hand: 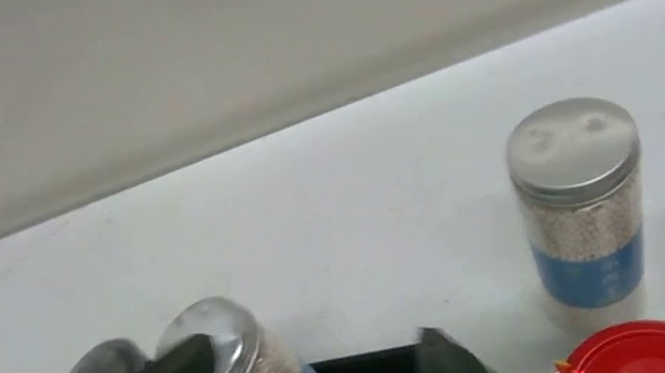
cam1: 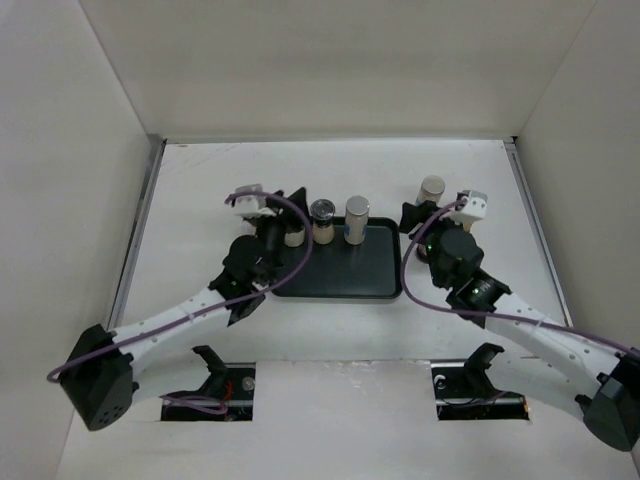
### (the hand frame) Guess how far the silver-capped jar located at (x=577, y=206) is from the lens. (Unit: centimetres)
The camera's distance to the silver-capped jar located at (x=577, y=206) comes out to 26.4 centimeters.

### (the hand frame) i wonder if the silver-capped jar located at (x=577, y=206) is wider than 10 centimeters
no

